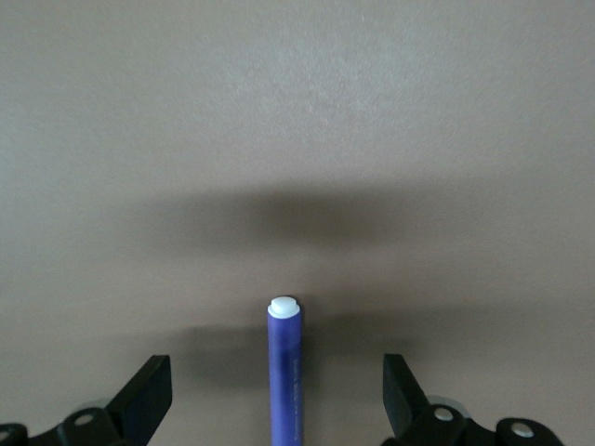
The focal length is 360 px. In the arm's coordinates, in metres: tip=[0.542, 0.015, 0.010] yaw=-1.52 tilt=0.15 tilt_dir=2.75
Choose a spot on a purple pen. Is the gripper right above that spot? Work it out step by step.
Purple pen: at (284, 315)
Going straight down, the gripper lands at: (278, 358)
Gap right in the picture ≈ 0.003 m
Gap up in the picture ≈ 0.022 m
Picture right, in the arm's axes = (cos(yaw), sin(yaw)) = (cos(-1.52), sin(-1.52)) = (0.051, -0.999)
Picture up, in the arm's axes = (-sin(yaw), cos(yaw)) = (0.999, 0.051)
Move = gap right × picture right + gap up × picture up = 0.003 × (0.051, -0.999) + 0.022 × (0.999, 0.051) = (0.022, -0.002) m
Target = tip + move = (0.542, 0.015) + (0.022, -0.002) = (0.564, 0.013) m
Length of the move = √(0.022² + (-0.002)²) = 0.022 m
Lined up (within 0.02 m)? 0.022 ≥ 0.02, so no
